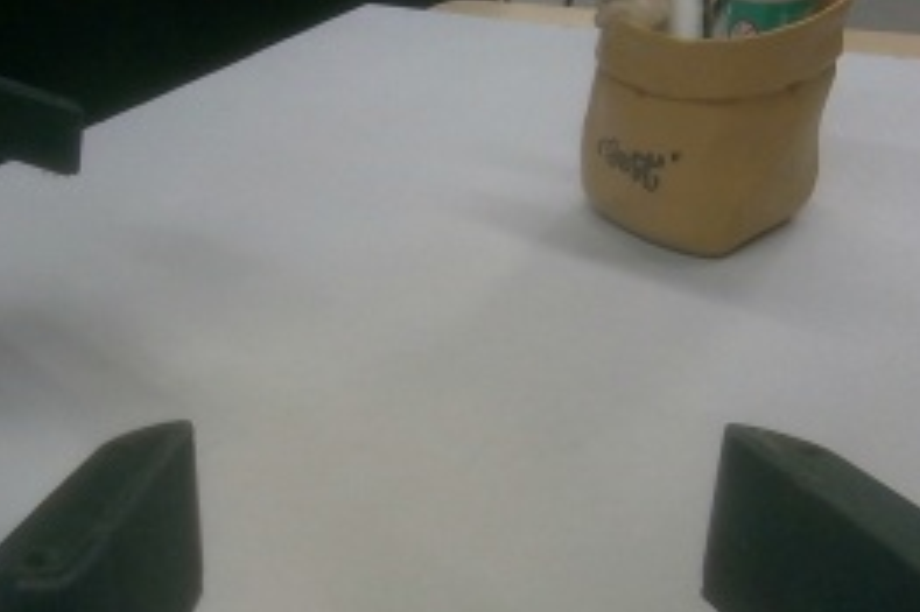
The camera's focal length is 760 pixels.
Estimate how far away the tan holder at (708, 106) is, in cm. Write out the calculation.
True span ≈ 7.6 cm
Edge pixels: (593, 93), (817, 134)
Span in pixels = √((817 - 593)² + (134 - 93)²) = 228 px
Depth = focal length × true span / span in pixels = 760 × 7.6 / 228 = 25.3 cm
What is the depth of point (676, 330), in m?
0.25
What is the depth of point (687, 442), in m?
0.21
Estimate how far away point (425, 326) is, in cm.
27.6
